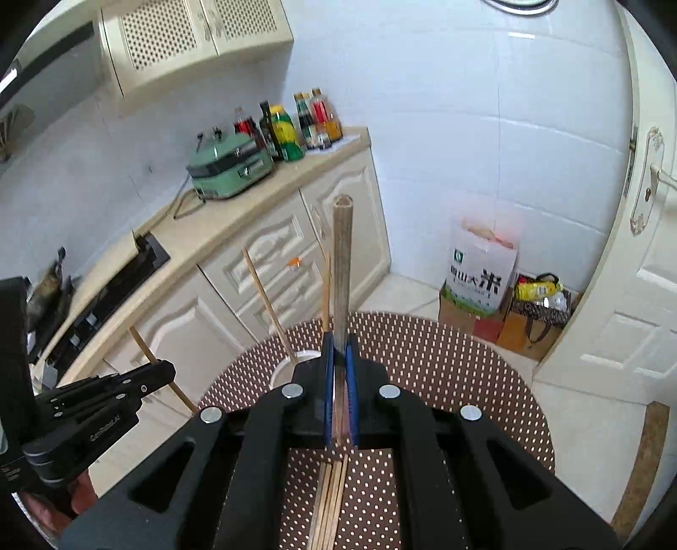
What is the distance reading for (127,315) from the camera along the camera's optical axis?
0.49 metres

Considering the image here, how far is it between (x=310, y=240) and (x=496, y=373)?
74.4 centimetres

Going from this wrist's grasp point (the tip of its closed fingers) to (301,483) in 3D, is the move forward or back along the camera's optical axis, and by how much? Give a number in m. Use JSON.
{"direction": "forward", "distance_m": 0.125}

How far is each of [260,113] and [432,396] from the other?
53.60 inches

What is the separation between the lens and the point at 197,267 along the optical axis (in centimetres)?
62.3

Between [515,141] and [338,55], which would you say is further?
[338,55]

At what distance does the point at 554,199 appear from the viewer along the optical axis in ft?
1.95

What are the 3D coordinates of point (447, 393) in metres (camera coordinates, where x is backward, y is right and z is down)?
(-0.300, 0.144, 0.155)

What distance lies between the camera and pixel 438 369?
33.0 centimetres

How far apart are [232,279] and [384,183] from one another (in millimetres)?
741

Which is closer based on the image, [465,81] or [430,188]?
[465,81]

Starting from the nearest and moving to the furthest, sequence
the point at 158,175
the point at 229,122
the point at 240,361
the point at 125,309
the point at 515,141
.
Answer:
the point at 240,361
the point at 125,309
the point at 515,141
the point at 158,175
the point at 229,122

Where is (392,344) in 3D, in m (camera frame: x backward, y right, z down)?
(-0.381, 0.082, 0.103)

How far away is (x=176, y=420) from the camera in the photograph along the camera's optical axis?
0.67 metres

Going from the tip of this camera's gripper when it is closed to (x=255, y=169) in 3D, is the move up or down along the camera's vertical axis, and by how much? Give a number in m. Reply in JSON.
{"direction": "up", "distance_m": 0.385}

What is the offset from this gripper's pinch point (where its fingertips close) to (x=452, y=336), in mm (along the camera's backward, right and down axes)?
(-231, 172, 53)

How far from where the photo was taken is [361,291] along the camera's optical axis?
4.246 feet

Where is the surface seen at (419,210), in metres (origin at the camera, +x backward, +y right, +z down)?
(-1.036, 0.340, -0.279)

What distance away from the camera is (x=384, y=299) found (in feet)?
4.39

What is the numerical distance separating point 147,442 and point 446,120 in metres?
1.51

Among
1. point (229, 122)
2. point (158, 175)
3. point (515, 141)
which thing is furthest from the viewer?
point (229, 122)

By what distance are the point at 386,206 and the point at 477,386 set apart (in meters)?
0.98

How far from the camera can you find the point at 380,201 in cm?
115.2

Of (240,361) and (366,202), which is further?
(366,202)

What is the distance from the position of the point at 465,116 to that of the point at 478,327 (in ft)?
2.69

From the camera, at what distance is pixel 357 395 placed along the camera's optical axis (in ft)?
0.24

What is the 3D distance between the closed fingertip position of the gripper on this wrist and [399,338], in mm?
279
